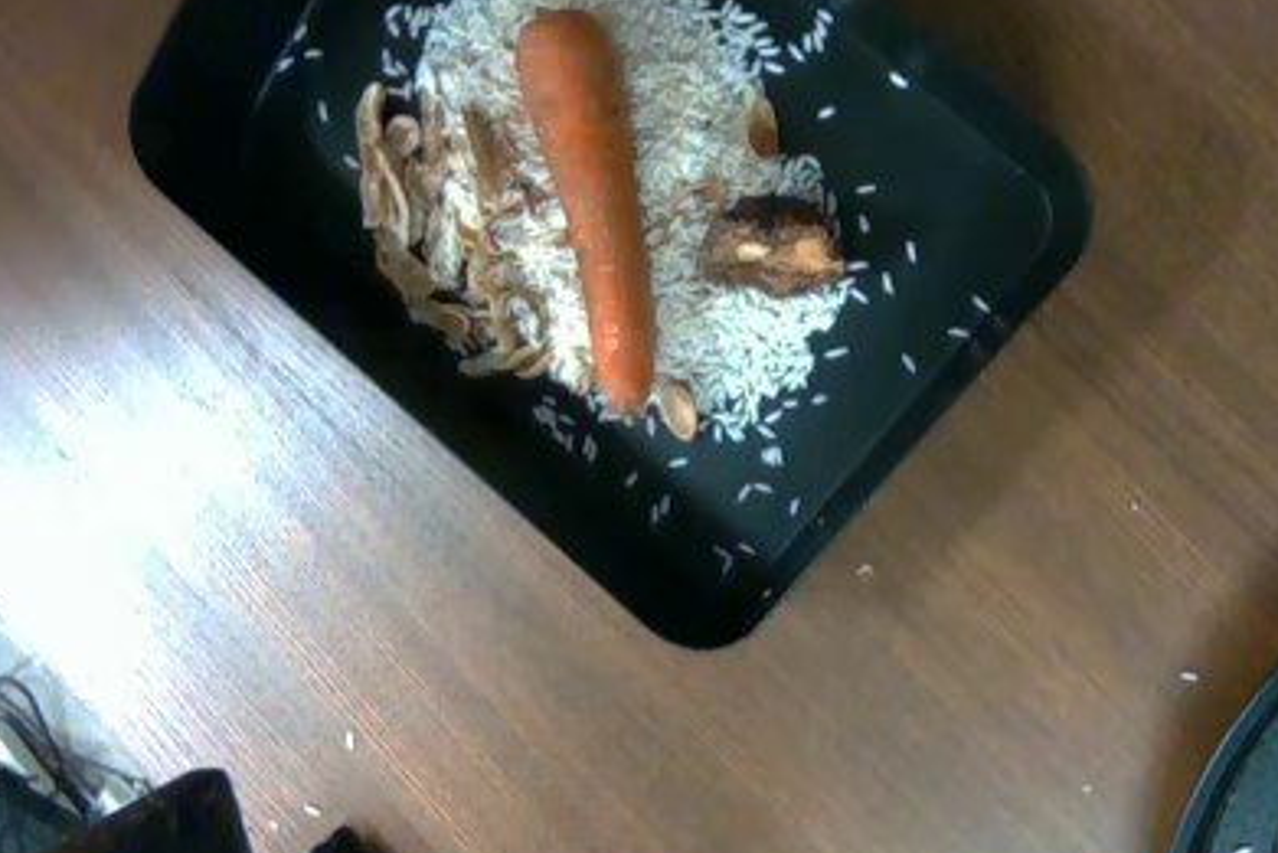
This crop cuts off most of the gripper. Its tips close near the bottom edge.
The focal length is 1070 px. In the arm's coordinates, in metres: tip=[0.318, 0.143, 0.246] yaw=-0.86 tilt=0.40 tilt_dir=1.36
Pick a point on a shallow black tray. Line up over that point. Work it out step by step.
Shallow black tray: at (279, 47)
Spot straight below the gripper: (964, 447)
Error right in the image ≈ -0.242 m
Error up in the image ≈ 0.132 m
Image right, in the arm's axes = (cos(yaw), sin(yaw)) = (cos(-0.86), sin(-0.86)) = (0.652, -0.758)
Image up, in the arm's axes = (-sin(yaw), cos(yaw)) = (0.758, 0.652)
Move = error right × image right + error up × image up = -0.242 × (0.652, -0.758) + 0.132 × (0.758, 0.652) = (-0.058, 0.269) m
Goal = tip + move = (0.318, 0.143) + (-0.058, 0.269) = (0.260, 0.412) m
Length of the move = √((-0.058)² + 0.269²) = 0.275 m
Already lined up (within 0.02 m)? 0.275 ≥ 0.02, so no
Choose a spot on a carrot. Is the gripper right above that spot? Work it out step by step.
Carrot: at (567, 63)
Spot straight below the gripper: (964, 447)
Error right in the image ≈ -0.120 m
Error up in the image ≈ 0.115 m
Image right, in the arm's axes = (cos(yaw), sin(yaw)) = (cos(-0.86), sin(-0.86)) = (0.652, -0.758)
Image up, in the arm's axes = (-sin(yaw), cos(yaw)) = (0.758, 0.652)
Move = error right × image right + error up × image up = -0.120 × (0.652, -0.758) + 0.115 × (0.758, 0.652) = (0.009, 0.166) m
Goal = tip + move = (0.318, 0.143) + (0.009, 0.166) = (0.327, 0.309) m
Length of the move = √(0.009² + 0.166²) = 0.166 m
Lined up (within 0.02 m)? 0.166 ≥ 0.02, so no
